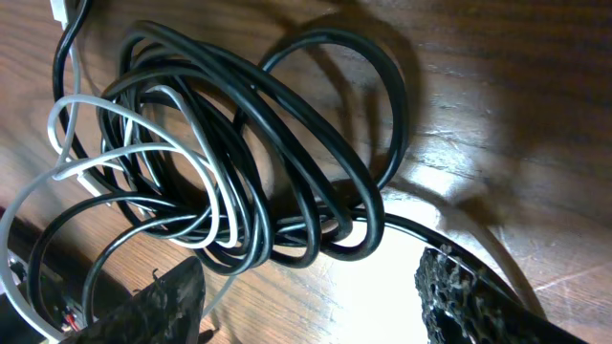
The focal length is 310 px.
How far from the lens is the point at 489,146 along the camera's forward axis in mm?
84

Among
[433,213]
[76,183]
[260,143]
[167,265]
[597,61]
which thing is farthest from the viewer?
[76,183]

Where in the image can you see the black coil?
[277, 163]

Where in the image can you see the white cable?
(112,154)

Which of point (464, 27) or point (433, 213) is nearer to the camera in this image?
point (464, 27)

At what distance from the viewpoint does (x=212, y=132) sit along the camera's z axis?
111 mm

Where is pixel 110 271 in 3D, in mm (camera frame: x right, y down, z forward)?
(-183, 96, 292)

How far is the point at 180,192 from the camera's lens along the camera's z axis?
167 millimetres

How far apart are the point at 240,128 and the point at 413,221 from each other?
0.237ft

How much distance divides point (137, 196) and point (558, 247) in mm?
168

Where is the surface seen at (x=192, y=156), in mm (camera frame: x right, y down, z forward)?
(-41, -5, 115)

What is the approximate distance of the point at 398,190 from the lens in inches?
4.09

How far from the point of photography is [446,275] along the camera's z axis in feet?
0.29

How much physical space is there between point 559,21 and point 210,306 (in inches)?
8.82

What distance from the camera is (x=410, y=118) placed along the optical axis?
0.09 meters

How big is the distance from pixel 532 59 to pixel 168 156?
154mm

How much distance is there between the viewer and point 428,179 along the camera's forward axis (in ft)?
0.32

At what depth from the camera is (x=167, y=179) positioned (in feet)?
0.52

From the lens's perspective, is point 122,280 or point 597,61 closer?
point 597,61
